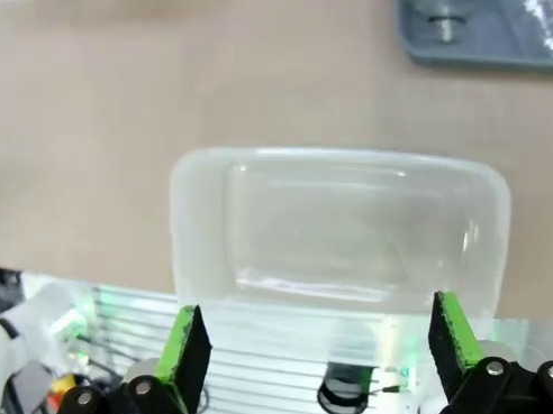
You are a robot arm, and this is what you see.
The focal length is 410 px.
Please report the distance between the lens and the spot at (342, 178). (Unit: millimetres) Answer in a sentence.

The camera is separated from the spot at (342, 178) by 453 millimetres.

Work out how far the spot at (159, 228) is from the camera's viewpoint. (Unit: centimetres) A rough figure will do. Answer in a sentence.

The spot at (159, 228) has a depth from the camera of 54 centimetres.

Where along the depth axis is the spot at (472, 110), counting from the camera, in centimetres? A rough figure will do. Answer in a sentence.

The spot at (472, 110) is at a depth of 40 centimetres.

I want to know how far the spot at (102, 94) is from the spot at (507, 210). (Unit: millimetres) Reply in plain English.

Straight-line distance, the spot at (102, 94) to the spot at (507, 210): 520 millimetres.

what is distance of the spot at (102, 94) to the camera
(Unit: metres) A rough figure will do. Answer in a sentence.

From where the picture was taken, the spot at (102, 94) is about 0.52 metres away.

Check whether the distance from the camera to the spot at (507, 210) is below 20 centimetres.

no

